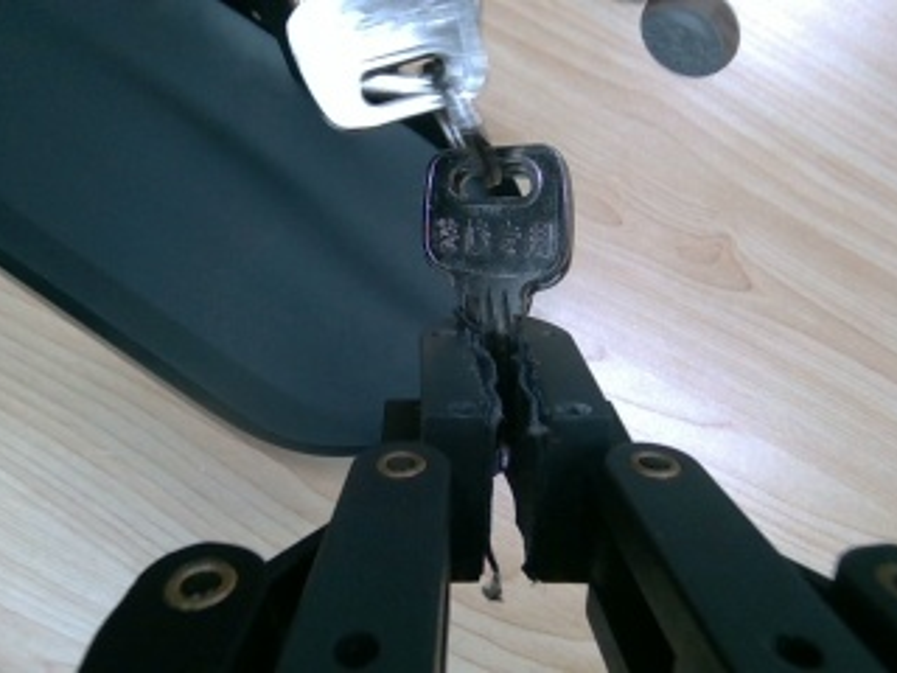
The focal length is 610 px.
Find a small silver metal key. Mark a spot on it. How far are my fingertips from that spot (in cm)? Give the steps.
Where the fingertips would meet: pixel (490, 371), depth ~ 11.2 cm
Small silver metal key: pixel (497, 236), depth ~ 10.2 cm
Forward = object depth - fingertip depth = 10.2 - 11.2 = -1.0 cm
Right of the fingertips ~ 0.0 cm
Down from the fingertips ~ -2.3 cm
Total distance = sqrt(forward**2 + right**2 + down**2) = sqrt((-1.0)**2 + 0.0**2 + (-2.3)**2) = 2.5 cm
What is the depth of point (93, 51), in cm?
26.7
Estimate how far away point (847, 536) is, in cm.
26.6
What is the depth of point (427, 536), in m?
0.062
